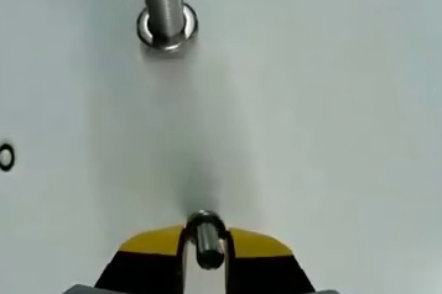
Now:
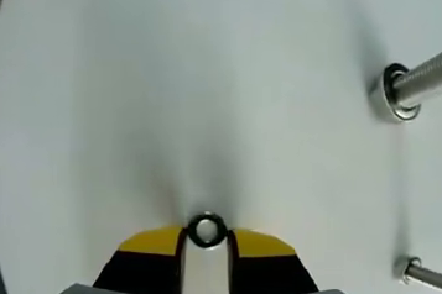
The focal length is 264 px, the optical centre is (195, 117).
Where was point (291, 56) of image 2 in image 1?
[80, 21]
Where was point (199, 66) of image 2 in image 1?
[21, 43]
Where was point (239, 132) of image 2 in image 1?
[35, 83]
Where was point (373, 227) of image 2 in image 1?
[153, 162]
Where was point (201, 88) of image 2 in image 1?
[19, 57]
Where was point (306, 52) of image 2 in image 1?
[93, 15]
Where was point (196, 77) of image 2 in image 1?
[17, 51]
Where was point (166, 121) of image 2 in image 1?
out of view
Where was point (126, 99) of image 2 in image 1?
out of view
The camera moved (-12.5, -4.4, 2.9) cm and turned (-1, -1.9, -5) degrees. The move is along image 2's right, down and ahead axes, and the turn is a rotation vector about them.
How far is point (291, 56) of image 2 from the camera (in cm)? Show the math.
In image 1: (80, 21)
Lens distortion: too large to triangulate
Depth by eye ≈ 13.9 cm
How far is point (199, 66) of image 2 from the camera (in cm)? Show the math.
In image 1: (21, 43)
Lens distortion: too large to triangulate
Depth by eye ≈ 13.8 cm
